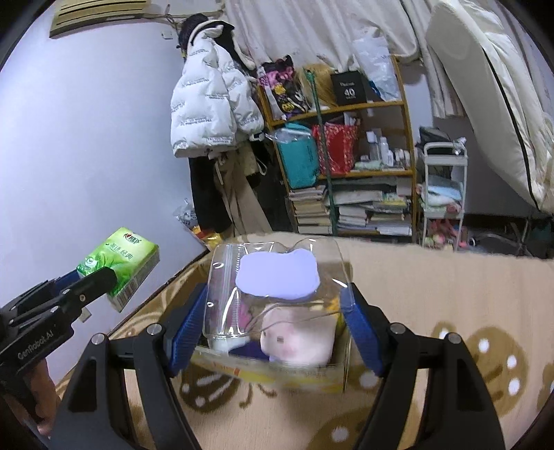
(1) I'd like to know which is nearer the camera: the point at 216,348 or the point at 310,366.
Solution: The point at 310,366.
(2) If you measured from the camera, how much farther would the point at 207,122 be than the pink plush block at 297,338?
Solution: 61.0 cm.
(3) Is the point at 307,397 more in the foreground than the beige patterned rug at 450,294? Answer yes or no.
Solution: Yes.
(4) Is the point at 366,84 farther from the camera than the point at 251,73, or is it the other way around?
Solution: The point at 251,73.
(5) Less than 70 cm from the camera: is that where the point at 247,151 is? Answer yes or no.
Solution: No.
(6) Judging from the image, how far is the beige patterned rug at 450,294 from the pink plush block at 297,338?
Solution: 30.1 cm.
